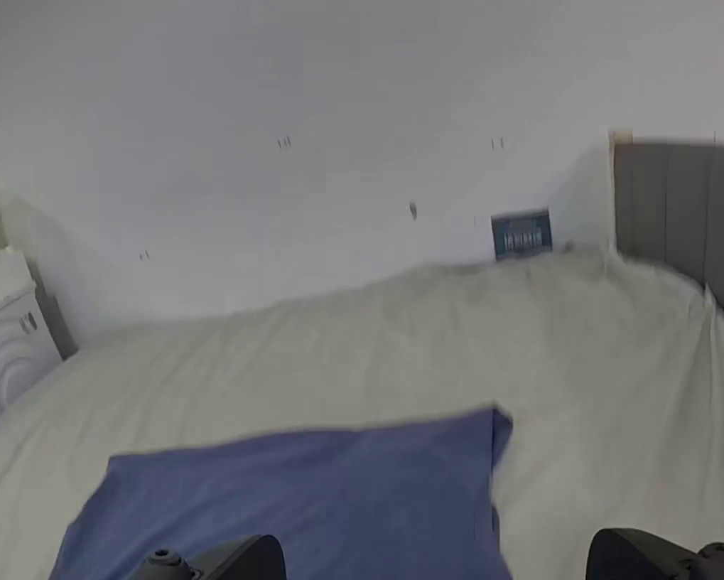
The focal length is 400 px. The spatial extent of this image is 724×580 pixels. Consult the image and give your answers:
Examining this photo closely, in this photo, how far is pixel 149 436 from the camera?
2.131 ft

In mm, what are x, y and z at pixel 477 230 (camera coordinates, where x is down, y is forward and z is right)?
(-185, 1179, 340)

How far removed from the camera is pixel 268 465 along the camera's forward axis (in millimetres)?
497

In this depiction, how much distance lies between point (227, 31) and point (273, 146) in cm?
42.5

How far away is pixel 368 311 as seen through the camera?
3.085ft

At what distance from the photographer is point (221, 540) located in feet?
1.285

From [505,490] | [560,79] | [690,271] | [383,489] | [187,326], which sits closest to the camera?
[505,490]

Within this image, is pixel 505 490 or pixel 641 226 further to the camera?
pixel 641 226

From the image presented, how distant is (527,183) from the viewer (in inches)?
43.52

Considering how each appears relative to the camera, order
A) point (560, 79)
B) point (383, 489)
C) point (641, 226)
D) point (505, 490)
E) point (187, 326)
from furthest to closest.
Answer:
point (187, 326)
point (560, 79)
point (641, 226)
point (383, 489)
point (505, 490)

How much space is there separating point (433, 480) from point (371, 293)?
72.5cm

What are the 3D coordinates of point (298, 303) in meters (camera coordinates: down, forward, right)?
(0.035, 1.170, -0.186)

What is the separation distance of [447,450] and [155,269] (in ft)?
4.397

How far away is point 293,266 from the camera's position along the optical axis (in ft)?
4.301

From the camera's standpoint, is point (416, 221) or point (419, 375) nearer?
point (419, 375)

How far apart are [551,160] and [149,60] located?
1.352 meters

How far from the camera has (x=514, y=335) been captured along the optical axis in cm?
64.2

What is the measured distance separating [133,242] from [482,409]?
55.65 inches

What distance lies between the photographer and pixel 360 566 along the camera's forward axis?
32.1 centimetres

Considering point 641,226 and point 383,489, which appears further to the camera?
point 641,226

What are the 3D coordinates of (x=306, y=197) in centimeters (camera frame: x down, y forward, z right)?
(-28.5, 123.3, -17.4)

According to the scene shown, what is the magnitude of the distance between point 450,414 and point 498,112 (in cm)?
91.8

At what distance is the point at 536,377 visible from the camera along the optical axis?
51.8 centimetres
